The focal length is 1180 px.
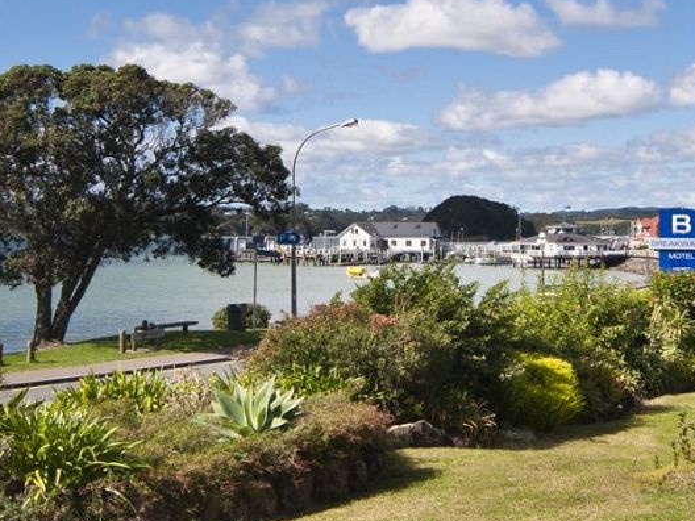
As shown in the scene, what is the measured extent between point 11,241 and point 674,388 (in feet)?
83.1

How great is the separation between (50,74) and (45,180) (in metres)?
3.76

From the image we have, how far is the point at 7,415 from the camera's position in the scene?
34.3 ft

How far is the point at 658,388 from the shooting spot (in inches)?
904

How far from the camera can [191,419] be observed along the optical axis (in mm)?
12457

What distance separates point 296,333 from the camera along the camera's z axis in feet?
53.6

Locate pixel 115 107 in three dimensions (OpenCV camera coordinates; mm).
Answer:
(-7909, -5198, 40165)

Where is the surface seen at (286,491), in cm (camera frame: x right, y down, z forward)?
(-60, 225, 1140)

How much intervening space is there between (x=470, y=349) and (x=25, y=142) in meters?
25.2

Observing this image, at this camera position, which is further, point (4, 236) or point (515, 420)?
point (4, 236)

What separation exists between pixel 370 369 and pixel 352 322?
1013 millimetres

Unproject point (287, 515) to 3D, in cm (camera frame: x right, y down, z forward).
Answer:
(-58, 246, 1128)

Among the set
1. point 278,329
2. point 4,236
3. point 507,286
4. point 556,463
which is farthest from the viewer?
point 4,236

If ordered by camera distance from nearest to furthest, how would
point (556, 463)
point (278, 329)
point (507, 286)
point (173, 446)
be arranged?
point (173, 446), point (556, 463), point (278, 329), point (507, 286)

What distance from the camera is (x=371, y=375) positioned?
1587cm

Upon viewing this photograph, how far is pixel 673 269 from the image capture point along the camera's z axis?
27.7 meters

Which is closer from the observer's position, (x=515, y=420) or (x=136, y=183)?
(x=515, y=420)

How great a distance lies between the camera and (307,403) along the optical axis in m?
13.7

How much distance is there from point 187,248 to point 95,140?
549 centimetres

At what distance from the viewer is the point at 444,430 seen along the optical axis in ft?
53.2

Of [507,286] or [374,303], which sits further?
[507,286]

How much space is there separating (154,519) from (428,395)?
276 inches

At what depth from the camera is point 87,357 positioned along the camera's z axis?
36.7 m
